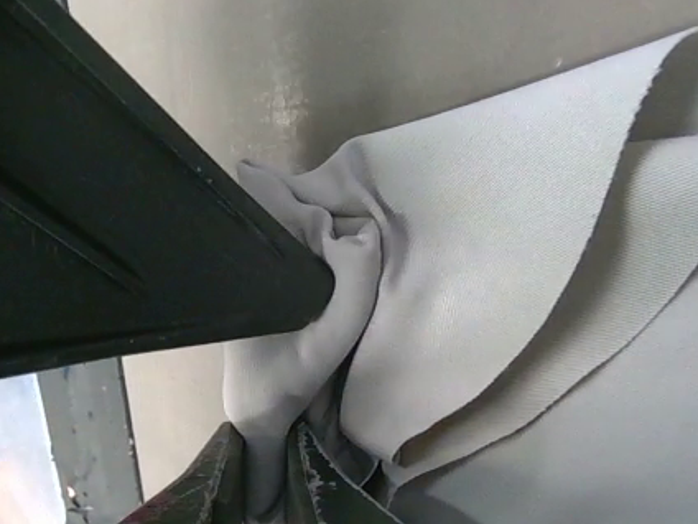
Is the cloth at (580, 277) to your left, gripper-wise? Yes or no?

No.

